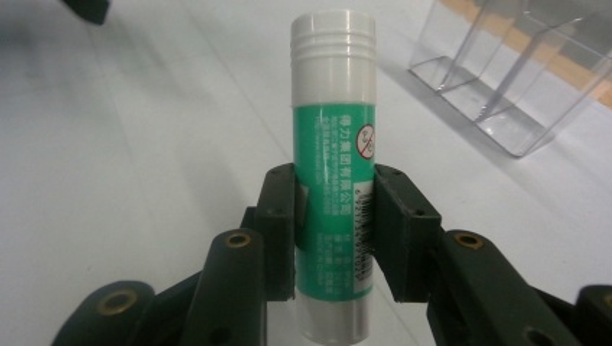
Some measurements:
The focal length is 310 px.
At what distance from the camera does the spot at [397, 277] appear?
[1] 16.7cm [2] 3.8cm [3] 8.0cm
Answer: [3]
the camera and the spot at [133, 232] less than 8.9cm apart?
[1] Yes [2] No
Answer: [2]
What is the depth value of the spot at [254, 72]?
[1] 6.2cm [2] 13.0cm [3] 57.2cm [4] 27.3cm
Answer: [4]
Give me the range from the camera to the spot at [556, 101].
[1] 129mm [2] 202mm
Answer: [2]
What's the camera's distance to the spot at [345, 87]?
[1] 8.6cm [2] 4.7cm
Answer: [1]
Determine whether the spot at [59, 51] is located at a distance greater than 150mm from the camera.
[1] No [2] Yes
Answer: [2]
